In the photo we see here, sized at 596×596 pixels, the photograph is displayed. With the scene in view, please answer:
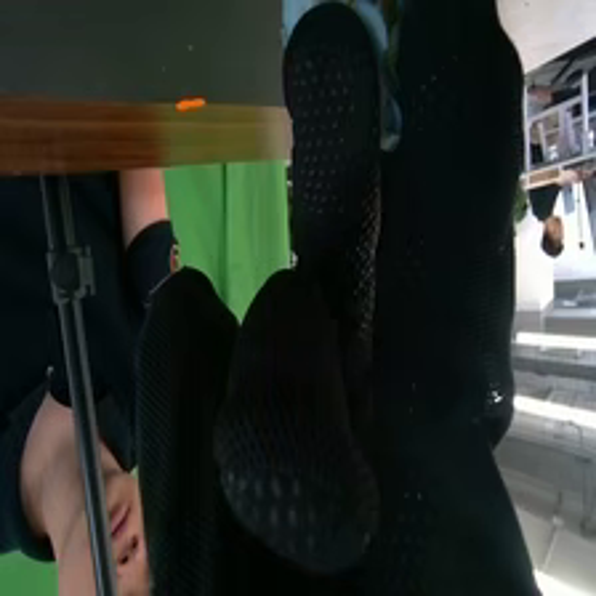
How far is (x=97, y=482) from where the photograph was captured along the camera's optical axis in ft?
1.087

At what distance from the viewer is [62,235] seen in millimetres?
315

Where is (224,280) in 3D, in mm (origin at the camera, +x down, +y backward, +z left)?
(-40, -1355, 343)

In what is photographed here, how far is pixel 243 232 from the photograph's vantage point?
144.3 centimetres

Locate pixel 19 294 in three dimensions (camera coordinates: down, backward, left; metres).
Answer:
(-0.002, -0.508, 0.478)

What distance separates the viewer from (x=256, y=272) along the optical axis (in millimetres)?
1504

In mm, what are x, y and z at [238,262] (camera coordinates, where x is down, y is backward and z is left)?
(-90, -1414, 295)

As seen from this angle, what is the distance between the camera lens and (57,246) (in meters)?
0.313

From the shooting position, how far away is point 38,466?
516 millimetres

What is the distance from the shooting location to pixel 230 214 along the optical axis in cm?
138.5

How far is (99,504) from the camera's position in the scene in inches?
13.07

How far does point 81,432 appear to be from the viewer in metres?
0.325
